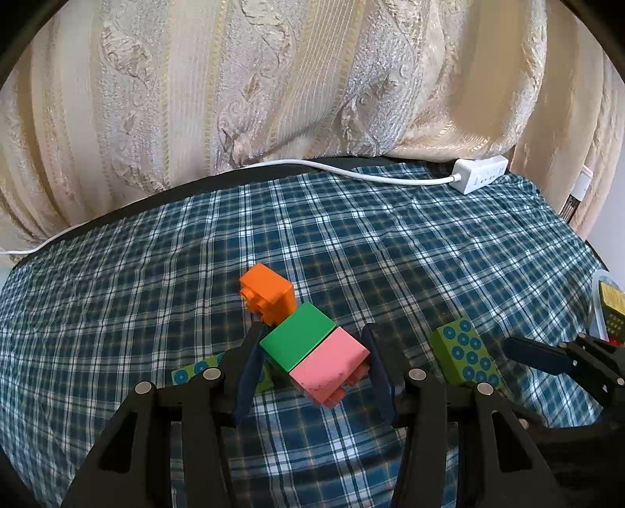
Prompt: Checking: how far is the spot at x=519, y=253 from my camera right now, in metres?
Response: 0.201 metres

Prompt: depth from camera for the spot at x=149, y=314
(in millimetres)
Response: 163 millimetres

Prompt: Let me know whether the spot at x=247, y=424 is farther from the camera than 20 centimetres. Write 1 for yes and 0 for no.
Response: 0

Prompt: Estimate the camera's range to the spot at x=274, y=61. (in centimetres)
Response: 20.3 centimetres

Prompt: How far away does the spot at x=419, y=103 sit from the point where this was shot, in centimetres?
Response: 24.0 centimetres

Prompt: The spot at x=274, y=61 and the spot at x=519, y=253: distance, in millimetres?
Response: 363 millimetres

